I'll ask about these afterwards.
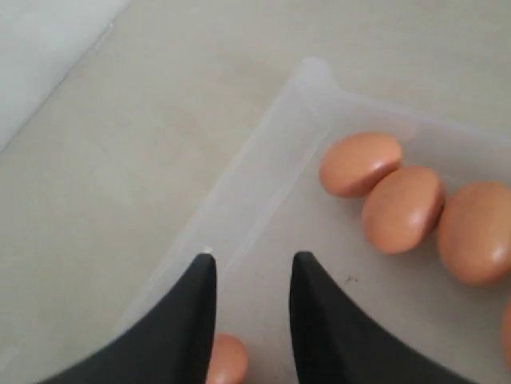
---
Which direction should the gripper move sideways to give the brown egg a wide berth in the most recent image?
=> left
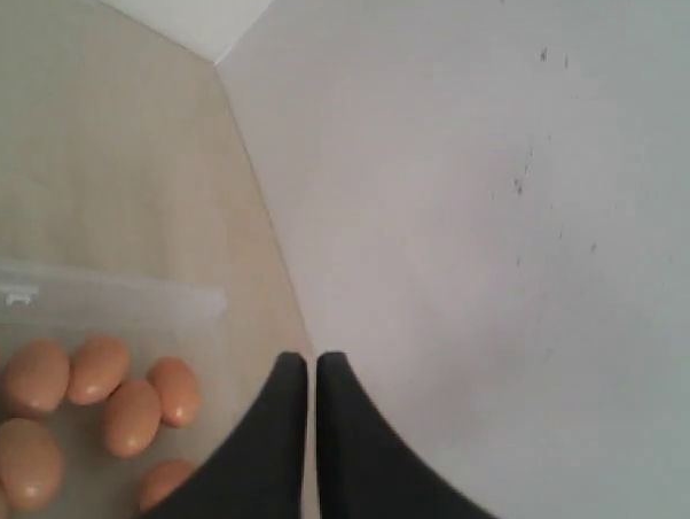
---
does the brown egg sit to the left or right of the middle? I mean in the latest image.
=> left
